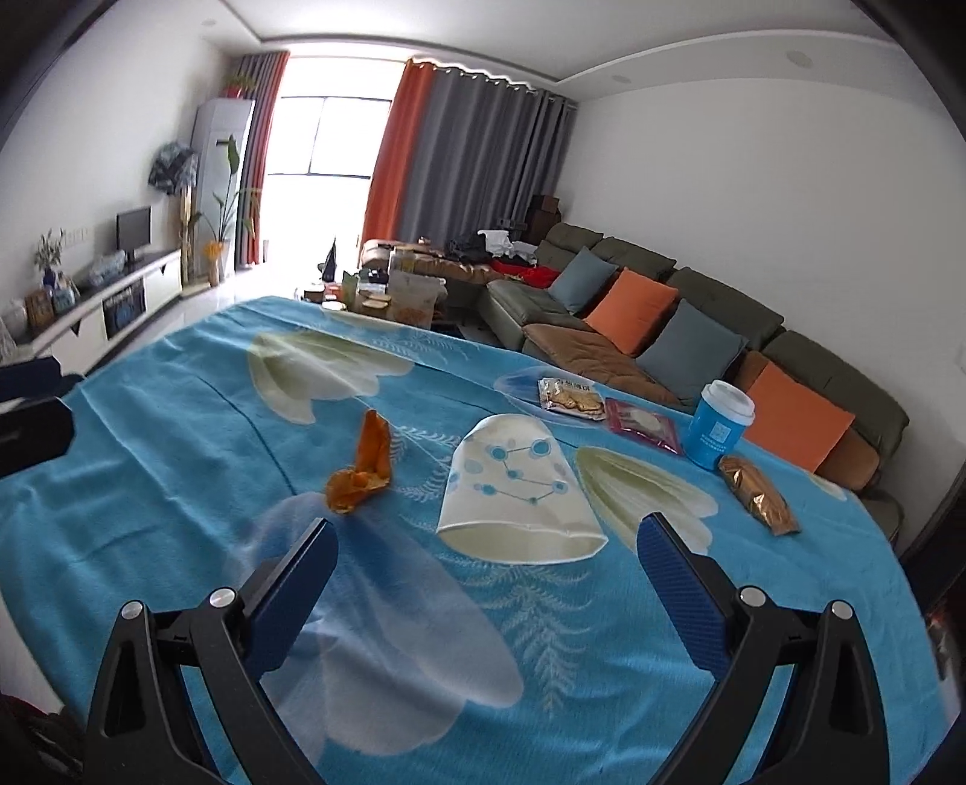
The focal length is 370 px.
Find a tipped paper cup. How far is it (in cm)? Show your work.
Position in the image: (519, 488)
Endpoints: (448, 476), (589, 505)
Size in the image = √((589 - 448)² + (505 - 476)²) = 144 px
True size ≈ 7.8 cm
Depth = focal length · true size / size in the image = 370 · 7.8 / 144 = 20.0 cm
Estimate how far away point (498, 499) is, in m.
0.185
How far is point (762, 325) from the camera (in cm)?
134.5
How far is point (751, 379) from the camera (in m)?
1.256
